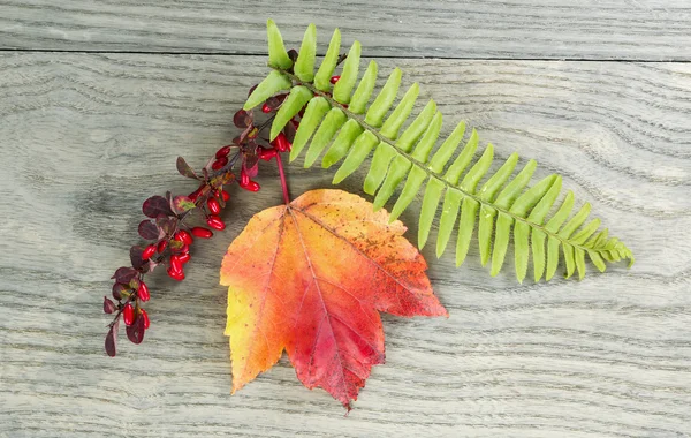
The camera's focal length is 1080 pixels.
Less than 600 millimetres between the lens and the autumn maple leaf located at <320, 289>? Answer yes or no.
Yes

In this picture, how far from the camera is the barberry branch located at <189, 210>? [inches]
18.7 inches

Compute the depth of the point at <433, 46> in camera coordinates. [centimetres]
50.5 centimetres

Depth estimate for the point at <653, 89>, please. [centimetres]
50.7 centimetres

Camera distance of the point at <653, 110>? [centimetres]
50.7 centimetres

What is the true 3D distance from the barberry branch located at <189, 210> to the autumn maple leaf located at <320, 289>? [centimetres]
6.9 centimetres

